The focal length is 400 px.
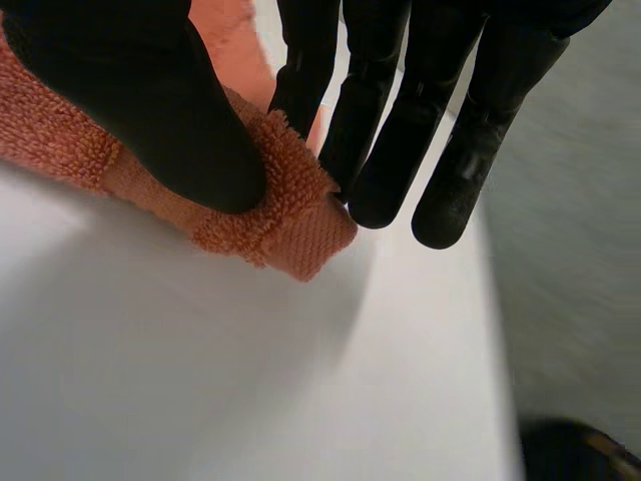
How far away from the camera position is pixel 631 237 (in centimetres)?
58.1

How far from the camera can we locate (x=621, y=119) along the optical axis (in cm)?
52.5

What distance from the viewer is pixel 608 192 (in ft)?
1.878

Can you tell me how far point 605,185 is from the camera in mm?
570

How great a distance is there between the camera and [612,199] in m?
0.573
